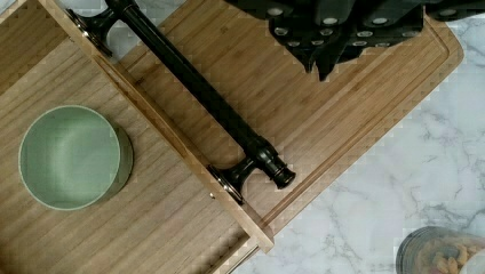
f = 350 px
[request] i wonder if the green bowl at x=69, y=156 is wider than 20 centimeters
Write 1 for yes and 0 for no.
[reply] 0
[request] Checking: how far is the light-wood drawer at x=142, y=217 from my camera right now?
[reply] About 41.6 centimeters from the camera.
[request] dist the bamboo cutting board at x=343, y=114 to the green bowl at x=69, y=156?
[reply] Estimated: 33.4 centimeters.
